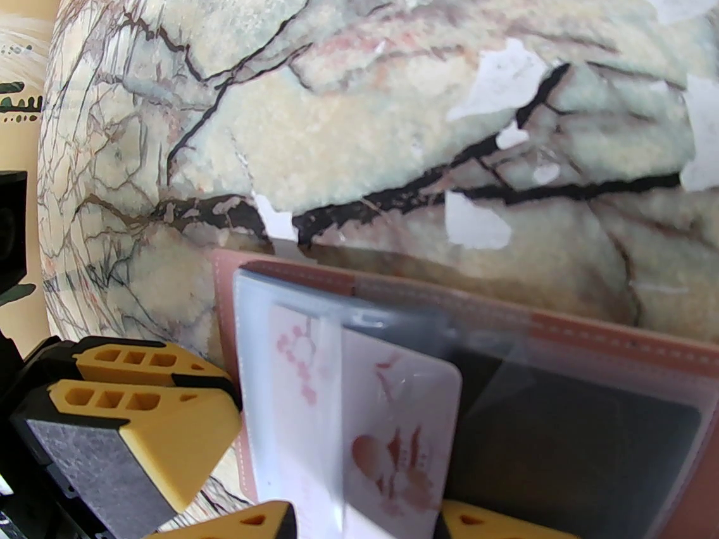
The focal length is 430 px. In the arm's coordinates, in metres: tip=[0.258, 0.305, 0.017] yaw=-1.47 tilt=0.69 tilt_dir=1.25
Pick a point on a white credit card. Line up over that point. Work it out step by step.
White credit card: at (399, 429)
Spot straight below the gripper: (380, 483)
Gap right in the picture ~ 0.004 m
Gap up in the picture ~ 0.017 m
Picture right, in the arm's axes = (cos(yaw), sin(yaw)) = (cos(-1.47), sin(-1.47)) = (0.101, -0.995)
Picture up, in the arm's axes = (-sin(yaw), cos(yaw)) = (0.995, 0.101)
Move = gap right * picture right + gap up * picture up = 0.004 * (0.101, -0.995) + 0.017 * (0.995, 0.101) = (0.017, -0.002) m
Goal = tip + move = (0.258, 0.305) + (0.017, -0.002) = (0.275, 0.303) m
Distance to move = sqrt(0.017**2 + (-0.002)**2) = 0.017 m
Lined up already (within 0.02 m)? 0.017 < 0.02, so yes
